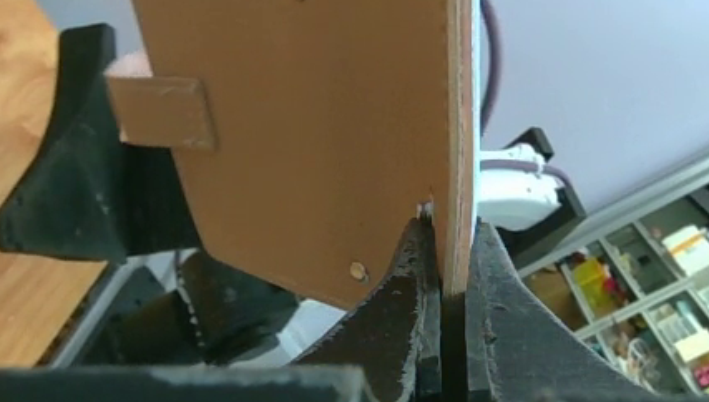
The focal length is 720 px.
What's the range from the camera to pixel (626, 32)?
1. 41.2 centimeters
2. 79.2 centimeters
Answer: 2
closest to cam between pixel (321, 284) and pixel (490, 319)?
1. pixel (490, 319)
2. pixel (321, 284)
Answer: 1
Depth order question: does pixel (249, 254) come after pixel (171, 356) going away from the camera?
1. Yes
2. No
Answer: 2
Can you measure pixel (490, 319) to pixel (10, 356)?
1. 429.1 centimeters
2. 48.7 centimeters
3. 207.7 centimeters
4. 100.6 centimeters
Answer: 2
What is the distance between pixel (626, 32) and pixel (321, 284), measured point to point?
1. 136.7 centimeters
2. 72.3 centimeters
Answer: 2
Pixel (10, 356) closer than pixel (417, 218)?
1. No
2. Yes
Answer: 1
